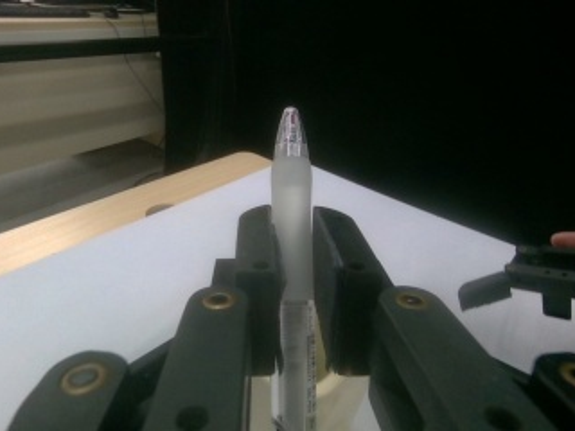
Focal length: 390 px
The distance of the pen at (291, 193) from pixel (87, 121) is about 1.66 metres.
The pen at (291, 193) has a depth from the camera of 0.09 metres.
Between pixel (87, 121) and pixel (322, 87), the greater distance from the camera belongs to pixel (87, 121).
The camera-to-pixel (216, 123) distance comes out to 1.45 metres.
